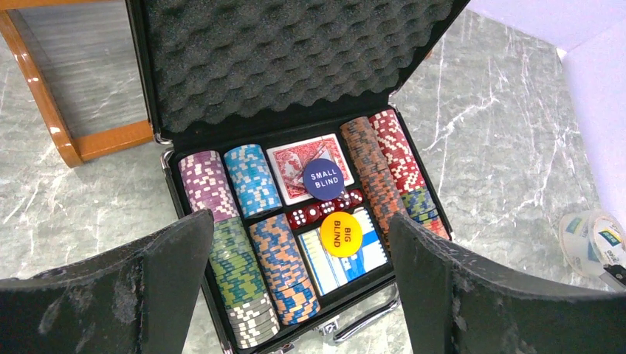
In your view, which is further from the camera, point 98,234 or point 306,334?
point 306,334

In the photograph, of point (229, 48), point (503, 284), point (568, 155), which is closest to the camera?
point (503, 284)

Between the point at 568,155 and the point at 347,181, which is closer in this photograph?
the point at 347,181

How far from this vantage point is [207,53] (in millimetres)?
236

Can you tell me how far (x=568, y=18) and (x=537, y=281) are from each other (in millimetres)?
836

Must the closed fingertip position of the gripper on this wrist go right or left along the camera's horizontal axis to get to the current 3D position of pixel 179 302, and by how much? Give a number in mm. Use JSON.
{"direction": "left", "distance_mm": 41}

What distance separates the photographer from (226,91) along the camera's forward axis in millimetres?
285

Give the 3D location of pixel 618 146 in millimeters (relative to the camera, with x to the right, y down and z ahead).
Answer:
(625, -67, 644)

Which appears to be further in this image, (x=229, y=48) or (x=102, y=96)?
(x=102, y=96)

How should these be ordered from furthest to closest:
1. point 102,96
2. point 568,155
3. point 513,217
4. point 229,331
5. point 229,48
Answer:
point 568,155, point 513,217, point 102,96, point 229,331, point 229,48

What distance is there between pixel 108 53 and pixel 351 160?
11.38 inches

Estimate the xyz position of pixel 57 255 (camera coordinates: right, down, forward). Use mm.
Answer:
(-218, 66, 270)

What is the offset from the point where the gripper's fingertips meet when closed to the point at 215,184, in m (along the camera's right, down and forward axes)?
(-0.083, -0.013, 0.142)

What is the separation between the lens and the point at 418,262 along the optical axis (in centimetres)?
10.7

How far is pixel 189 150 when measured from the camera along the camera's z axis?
29.9cm

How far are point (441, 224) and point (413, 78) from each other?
246 millimetres

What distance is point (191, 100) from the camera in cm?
27.9

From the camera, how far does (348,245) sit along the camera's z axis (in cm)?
34.1

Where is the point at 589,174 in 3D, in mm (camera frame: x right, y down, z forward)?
(554, -9, 630)

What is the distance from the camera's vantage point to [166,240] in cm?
10.3

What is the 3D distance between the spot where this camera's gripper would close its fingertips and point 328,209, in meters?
0.204

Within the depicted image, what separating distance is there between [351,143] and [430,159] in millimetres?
158

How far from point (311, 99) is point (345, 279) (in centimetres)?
19.8

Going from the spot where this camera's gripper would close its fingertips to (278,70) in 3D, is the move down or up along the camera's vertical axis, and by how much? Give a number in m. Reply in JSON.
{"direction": "up", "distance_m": 0.117}

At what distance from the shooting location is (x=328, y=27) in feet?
0.893

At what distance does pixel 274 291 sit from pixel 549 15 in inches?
30.24

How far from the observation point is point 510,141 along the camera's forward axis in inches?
21.96
